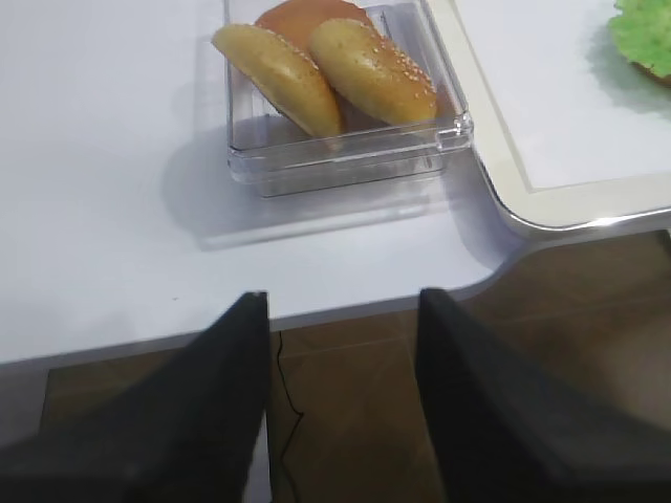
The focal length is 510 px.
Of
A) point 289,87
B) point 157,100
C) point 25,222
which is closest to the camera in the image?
point 289,87

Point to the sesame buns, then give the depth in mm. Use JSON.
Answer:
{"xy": [366, 68], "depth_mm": 283}

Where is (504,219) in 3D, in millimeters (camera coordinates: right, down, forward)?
(97, -5, 296)

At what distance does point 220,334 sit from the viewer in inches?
3.66

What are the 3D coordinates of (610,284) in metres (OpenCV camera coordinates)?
(0.626, 0.130, 1.184)

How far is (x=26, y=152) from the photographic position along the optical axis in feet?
1.200

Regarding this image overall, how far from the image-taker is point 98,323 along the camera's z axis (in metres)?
0.289

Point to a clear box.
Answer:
[347,157]

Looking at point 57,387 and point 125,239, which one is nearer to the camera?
point 125,239

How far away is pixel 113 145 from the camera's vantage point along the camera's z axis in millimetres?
368

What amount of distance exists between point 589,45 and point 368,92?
227mm

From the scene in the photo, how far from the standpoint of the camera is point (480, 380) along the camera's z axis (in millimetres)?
78

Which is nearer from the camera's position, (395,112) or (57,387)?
(395,112)

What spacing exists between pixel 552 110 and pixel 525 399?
1.102ft

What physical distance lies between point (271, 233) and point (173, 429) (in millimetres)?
260

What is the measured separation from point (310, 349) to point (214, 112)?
810 mm

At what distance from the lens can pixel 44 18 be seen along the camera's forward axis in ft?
1.501

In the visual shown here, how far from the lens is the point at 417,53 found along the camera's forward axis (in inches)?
14.75

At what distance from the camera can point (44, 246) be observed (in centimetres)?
32.0
